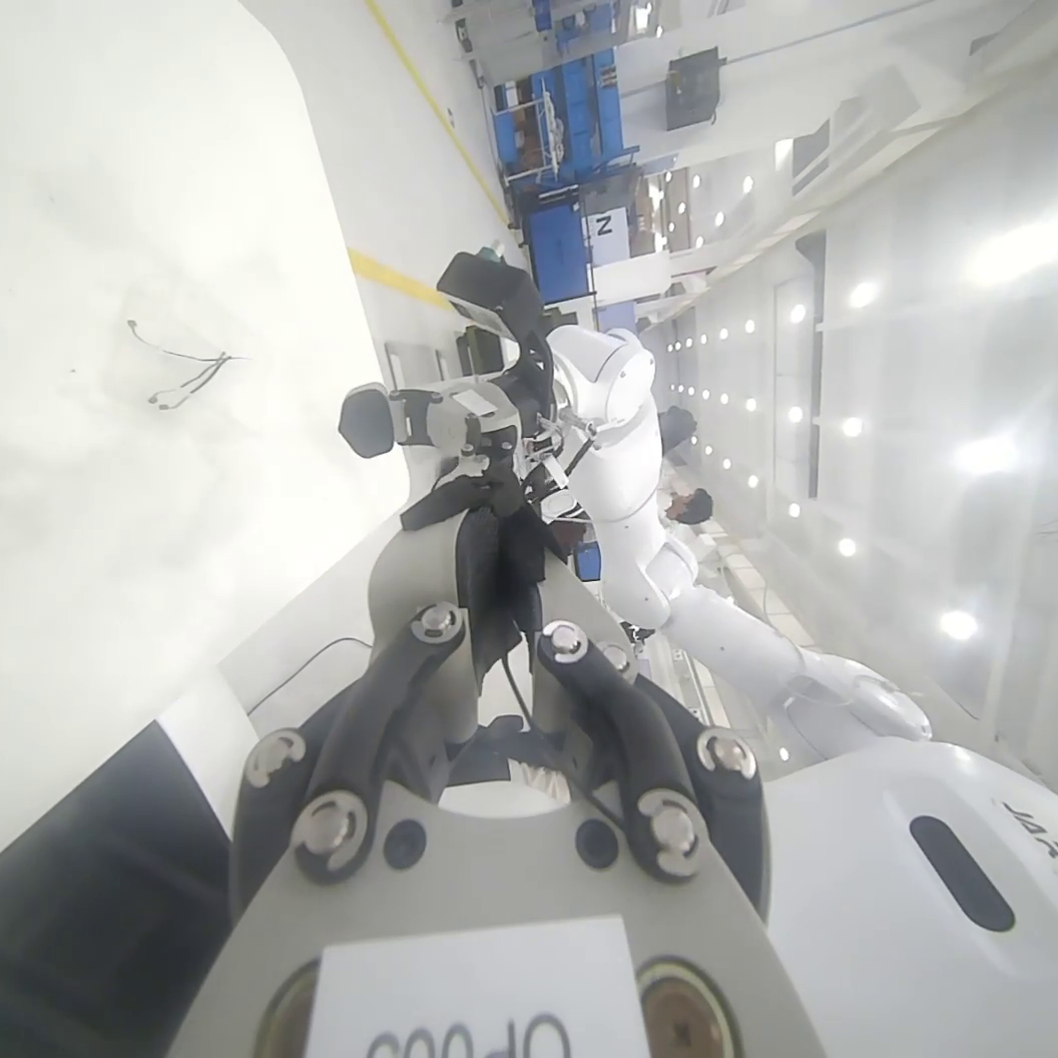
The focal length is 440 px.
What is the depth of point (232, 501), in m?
0.40
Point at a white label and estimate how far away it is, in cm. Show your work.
Position in the image: (548, 990)
Edges: (318, 987), (635, 987)
Span in the image = 635 - 318 = 317 px
Actual span ≈ 3.2 cm
Distance from the camera = focal length * actual span / span in the image = 440 * 3.2 / 317 = 4.4 cm
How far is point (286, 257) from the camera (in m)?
0.50
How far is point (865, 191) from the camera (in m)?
4.52
